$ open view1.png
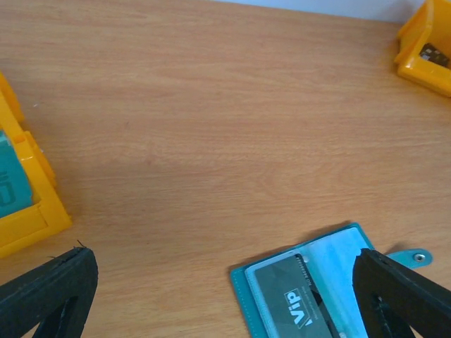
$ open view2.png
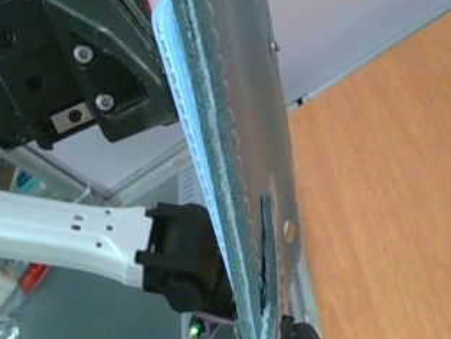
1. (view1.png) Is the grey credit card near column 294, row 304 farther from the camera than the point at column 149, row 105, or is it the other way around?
the point at column 149, row 105
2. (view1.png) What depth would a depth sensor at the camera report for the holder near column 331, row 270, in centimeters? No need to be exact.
27 cm
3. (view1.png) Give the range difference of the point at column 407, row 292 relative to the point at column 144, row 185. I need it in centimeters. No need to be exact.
-22 cm
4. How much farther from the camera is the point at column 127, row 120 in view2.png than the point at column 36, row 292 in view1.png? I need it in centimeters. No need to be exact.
15 cm
